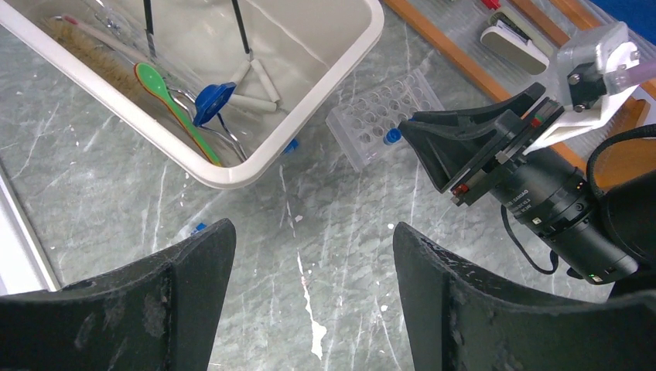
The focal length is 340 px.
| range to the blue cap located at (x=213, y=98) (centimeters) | 30.8 |
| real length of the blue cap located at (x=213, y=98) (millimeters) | 48 |
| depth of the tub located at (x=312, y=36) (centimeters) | 35.8 |
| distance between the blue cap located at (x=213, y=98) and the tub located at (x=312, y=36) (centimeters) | 13.1 |
